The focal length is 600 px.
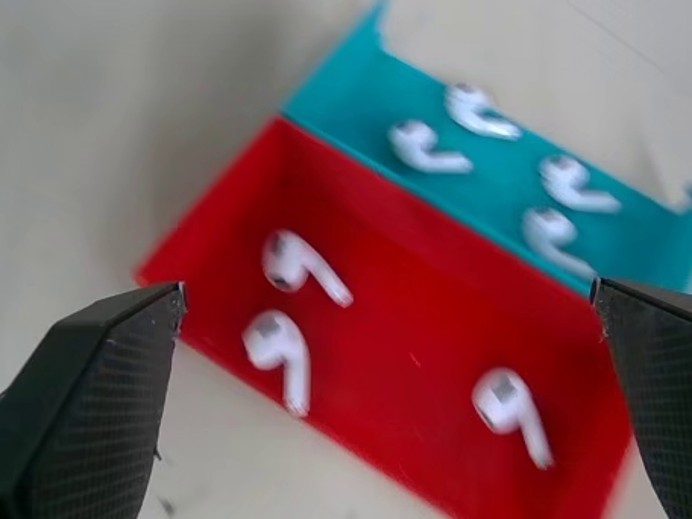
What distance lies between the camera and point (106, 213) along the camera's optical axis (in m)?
0.248

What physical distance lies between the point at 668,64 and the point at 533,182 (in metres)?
0.123

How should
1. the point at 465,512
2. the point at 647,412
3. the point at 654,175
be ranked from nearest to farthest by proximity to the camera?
the point at 647,412 < the point at 465,512 < the point at 654,175

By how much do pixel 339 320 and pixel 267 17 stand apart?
6.54 inches

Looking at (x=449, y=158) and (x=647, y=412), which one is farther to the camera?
(x=449, y=158)

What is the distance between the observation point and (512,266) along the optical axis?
21.1 cm

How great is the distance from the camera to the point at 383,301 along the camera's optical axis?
0.754 ft

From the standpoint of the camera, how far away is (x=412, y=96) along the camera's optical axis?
271 mm

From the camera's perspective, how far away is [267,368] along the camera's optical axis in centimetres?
20.9

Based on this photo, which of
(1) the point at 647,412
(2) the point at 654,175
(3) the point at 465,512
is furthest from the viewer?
(2) the point at 654,175

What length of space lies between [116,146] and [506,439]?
0.651 ft

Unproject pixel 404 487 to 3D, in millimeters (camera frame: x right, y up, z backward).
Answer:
(21, -80, -210)

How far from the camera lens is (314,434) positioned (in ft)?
0.713

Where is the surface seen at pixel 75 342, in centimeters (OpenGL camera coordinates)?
(-3.3, -1.0, -7.3)

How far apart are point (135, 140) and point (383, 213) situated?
0.116 metres

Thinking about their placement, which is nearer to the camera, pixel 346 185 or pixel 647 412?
pixel 647 412

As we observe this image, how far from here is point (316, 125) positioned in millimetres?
249

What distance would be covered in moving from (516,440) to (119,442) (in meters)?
0.163

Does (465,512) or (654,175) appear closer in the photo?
(465,512)

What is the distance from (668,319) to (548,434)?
143 mm

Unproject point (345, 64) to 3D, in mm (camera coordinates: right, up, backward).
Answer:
(0, 83, -254)

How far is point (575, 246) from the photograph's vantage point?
0.805 feet

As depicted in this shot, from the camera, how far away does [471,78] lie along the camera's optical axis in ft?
0.982
